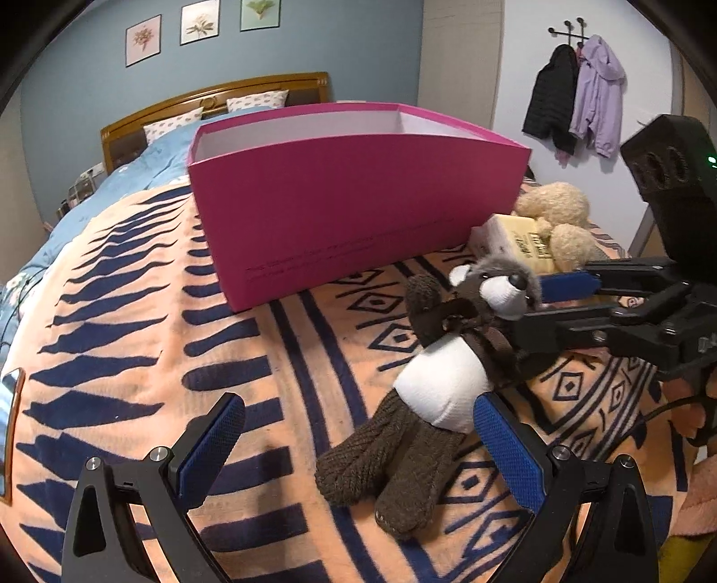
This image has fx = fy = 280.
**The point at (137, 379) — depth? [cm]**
12.9

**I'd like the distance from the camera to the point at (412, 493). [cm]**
9.2

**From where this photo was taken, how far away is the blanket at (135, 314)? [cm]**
16.7

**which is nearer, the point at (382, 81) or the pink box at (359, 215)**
pink box at (359, 215)

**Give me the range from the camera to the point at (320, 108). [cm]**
28.8

